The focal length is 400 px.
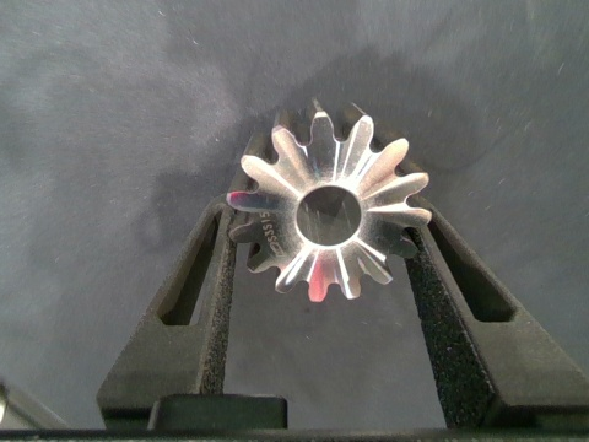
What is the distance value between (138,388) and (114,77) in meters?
0.110

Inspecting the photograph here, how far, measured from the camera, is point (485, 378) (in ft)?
0.222

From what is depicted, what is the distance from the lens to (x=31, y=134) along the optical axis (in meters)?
0.143

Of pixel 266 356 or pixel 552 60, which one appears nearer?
pixel 552 60

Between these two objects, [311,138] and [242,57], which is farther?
[242,57]

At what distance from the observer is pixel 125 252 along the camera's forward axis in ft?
0.546

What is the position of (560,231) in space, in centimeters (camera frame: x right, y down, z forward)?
(10.7, 0.4, 16.4)

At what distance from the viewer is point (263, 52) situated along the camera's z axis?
13.1 centimetres

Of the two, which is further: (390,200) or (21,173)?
(21,173)

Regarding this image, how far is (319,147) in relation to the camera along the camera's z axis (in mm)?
92

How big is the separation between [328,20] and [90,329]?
170 mm

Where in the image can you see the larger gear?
(330,215)

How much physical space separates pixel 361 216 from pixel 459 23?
7.8 cm

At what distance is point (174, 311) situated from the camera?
8.0 cm

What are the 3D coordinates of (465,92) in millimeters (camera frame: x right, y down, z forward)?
(58, -44, 138)

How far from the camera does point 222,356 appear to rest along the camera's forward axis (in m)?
0.087

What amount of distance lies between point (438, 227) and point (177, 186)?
3.87 inches

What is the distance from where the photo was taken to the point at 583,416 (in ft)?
0.211
